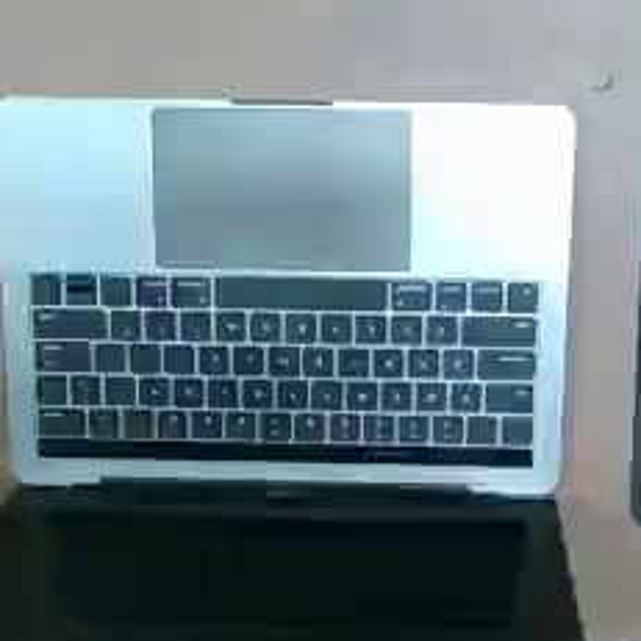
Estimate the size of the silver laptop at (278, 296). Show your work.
Physical size: about 30.5 cm
Opposite edges: (4, 293), (567, 300)
Size in pixels = sqrt((567 - 4)^2 + (300 - 293)^2) = 563 px
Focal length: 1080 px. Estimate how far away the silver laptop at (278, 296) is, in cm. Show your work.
Distance = focal length * physical size / size in pixels = 1080 * 30.5 / 563 = 58.5 cm
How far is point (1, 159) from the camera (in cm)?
56.6
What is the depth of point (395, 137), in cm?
56.0
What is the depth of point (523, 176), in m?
0.562
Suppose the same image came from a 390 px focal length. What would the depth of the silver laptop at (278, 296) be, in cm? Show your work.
Distance = focal length * physical size / size in pixels = 390 * 30.5 / 563 = 21.1 cm
